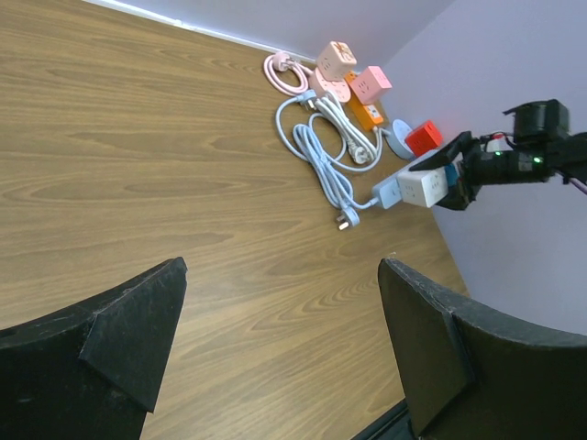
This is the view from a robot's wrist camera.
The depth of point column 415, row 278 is twelve centimetres.
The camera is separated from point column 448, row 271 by eighty-one centimetres.
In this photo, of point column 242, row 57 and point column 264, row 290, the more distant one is point column 242, row 57.
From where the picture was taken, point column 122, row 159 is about forty-five centimetres away.
